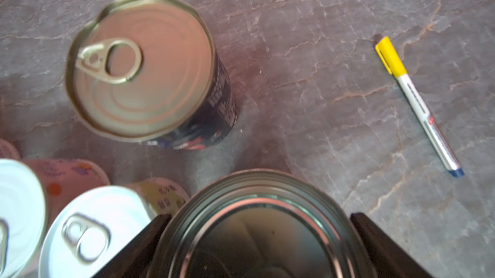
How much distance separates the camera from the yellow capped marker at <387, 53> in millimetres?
The yellow capped marker at <387, 53> sits about 207 mm away.
